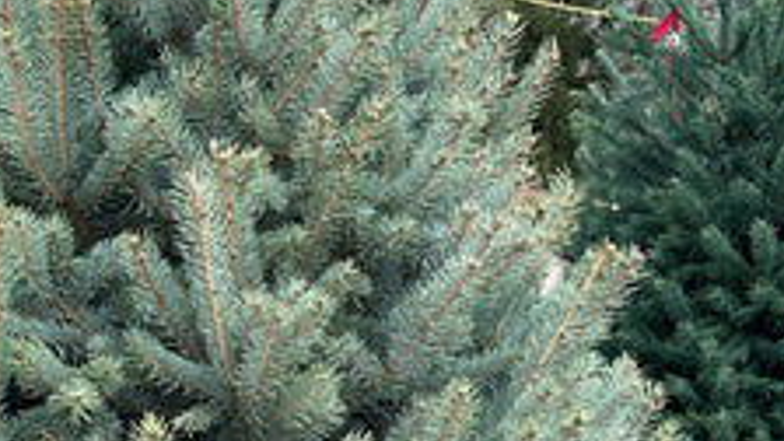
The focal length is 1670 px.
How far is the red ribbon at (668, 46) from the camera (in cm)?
460.2
